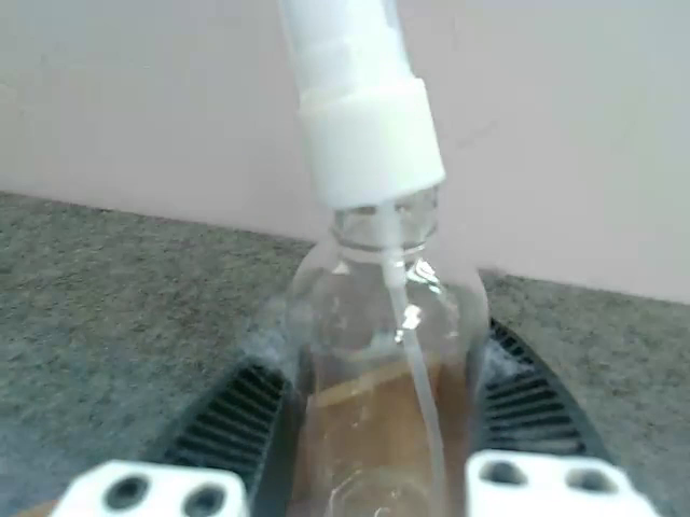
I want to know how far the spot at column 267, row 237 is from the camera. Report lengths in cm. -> 28.6 cm.
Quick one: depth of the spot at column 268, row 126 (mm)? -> 248 mm.
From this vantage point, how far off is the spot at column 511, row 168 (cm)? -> 23.0 cm.
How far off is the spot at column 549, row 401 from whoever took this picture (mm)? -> 91 mm.
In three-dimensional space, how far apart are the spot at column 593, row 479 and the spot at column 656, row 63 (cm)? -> 18.3 cm.
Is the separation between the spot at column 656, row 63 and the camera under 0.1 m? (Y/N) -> N.
